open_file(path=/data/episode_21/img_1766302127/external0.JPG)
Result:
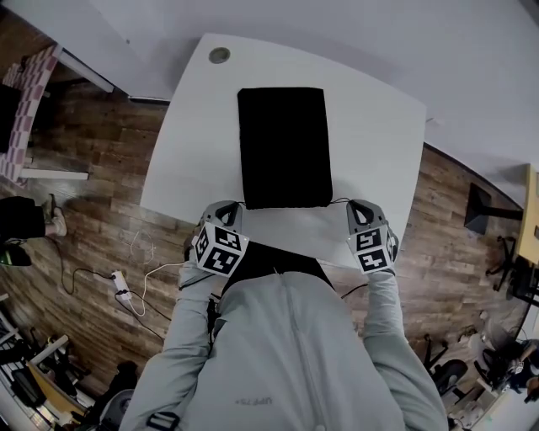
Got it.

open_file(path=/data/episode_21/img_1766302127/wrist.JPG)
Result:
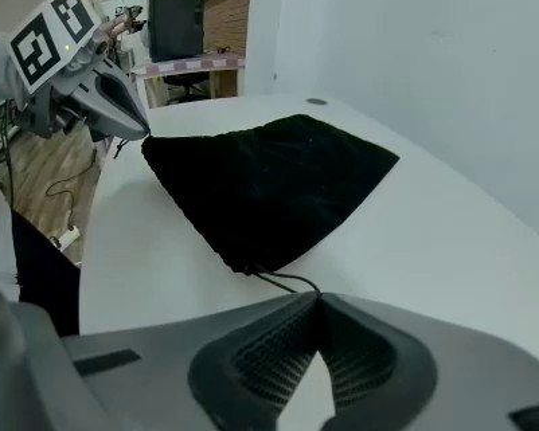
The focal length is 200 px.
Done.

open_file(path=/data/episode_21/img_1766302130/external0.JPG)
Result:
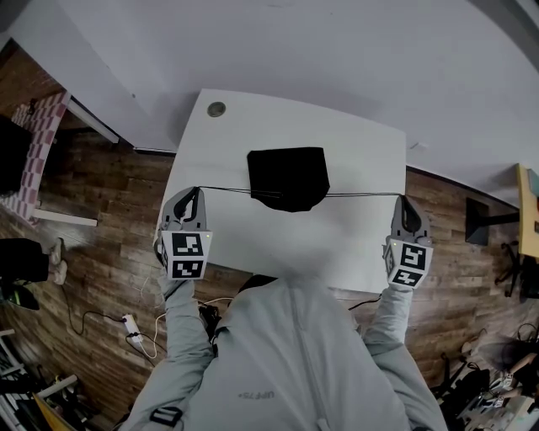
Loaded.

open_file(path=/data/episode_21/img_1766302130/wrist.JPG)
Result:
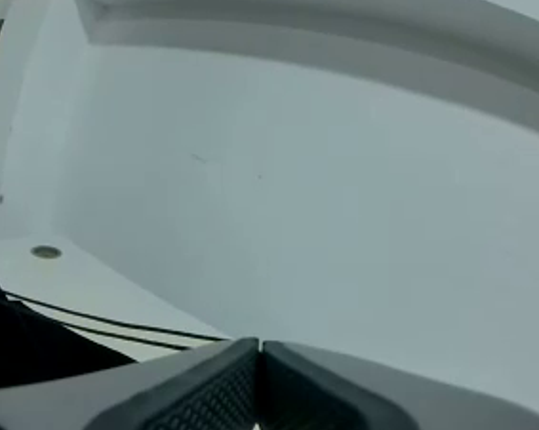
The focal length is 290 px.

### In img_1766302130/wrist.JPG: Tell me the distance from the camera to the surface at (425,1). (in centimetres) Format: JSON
{"estimate_cm": 43.9}

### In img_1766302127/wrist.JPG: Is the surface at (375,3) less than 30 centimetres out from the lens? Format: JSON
{"estimate": false}

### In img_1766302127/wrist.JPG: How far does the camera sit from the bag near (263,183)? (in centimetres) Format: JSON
{"estimate_cm": 25.5}

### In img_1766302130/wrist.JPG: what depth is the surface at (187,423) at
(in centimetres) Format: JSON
{"estimate_cm": 6.4}

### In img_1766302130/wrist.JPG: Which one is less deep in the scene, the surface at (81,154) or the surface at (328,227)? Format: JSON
{"estimate": "surface at (328,227)"}

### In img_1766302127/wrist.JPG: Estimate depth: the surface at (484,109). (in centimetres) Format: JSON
{"estimate_cm": 28.5}

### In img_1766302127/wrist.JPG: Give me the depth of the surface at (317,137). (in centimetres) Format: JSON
{"estimate_cm": 35.4}

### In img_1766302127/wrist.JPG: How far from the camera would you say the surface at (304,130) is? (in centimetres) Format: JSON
{"estimate_cm": 37.1}

